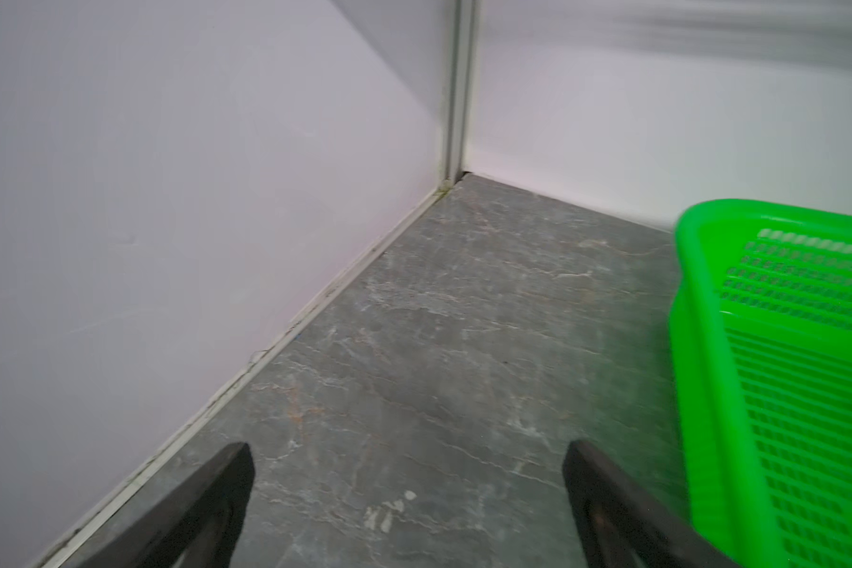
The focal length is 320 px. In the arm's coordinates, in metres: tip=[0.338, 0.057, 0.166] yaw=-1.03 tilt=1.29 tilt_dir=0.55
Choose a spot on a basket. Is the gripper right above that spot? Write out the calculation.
Basket: pixel (762, 309)
Going straight down, the gripper lands at: (402, 562)
Error right in the picture ≈ 0.328 m
Error up in the picture ≈ 0.159 m
Picture right, in the arm's axes = (cos(yaw), sin(yaw)) = (cos(-1.03), sin(-1.03)) = (0.515, -0.857)
Picture up, in the arm's axes = (-sin(yaw), cos(yaw)) = (0.857, 0.515)
Move = error right · picture right + error up · picture up = 0.328 · (0.515, -0.857) + 0.159 · (0.857, 0.515) = (0.305, -0.199) m
Goal = tip + move = (0.338, 0.057) + (0.305, -0.199) = (0.643, -0.142) m
Length of the move = √(0.305² + (-0.199)²) = 0.364 m
Lined up (within 0.02 m)? 0.364 ≥ 0.02, so no
